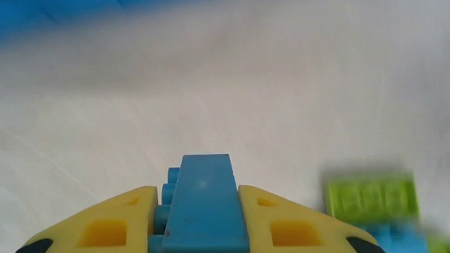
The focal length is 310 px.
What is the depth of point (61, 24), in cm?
23.8
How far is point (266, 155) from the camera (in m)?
0.230
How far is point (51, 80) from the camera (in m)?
0.231
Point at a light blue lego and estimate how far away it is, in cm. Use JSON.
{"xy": [199, 238], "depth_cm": 6.1}
